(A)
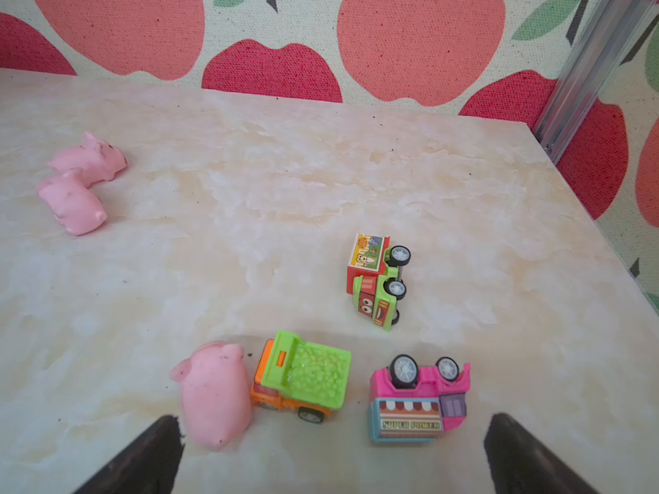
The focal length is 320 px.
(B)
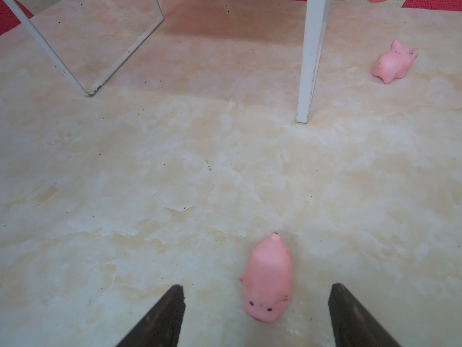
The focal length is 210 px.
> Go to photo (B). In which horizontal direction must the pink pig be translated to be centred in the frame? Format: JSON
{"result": "left"}
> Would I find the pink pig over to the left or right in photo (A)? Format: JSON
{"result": "left"}
